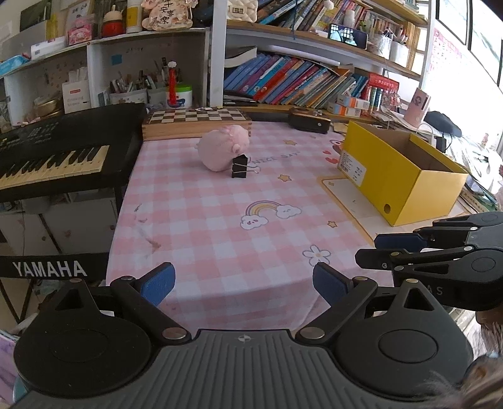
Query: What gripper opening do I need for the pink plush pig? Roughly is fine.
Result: about 0.07m
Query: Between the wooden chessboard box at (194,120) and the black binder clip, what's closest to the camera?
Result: the black binder clip
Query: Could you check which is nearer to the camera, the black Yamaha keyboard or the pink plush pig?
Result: the pink plush pig
